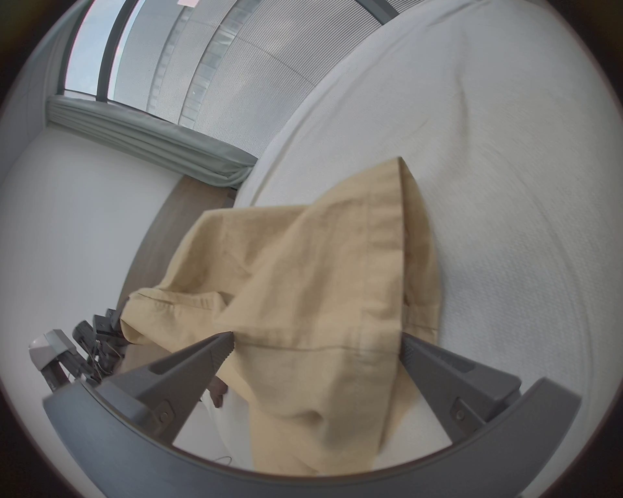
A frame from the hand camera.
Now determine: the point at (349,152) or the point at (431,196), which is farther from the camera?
the point at (349,152)
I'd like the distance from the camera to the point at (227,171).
1.102 meters
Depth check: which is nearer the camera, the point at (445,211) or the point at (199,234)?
the point at (445,211)
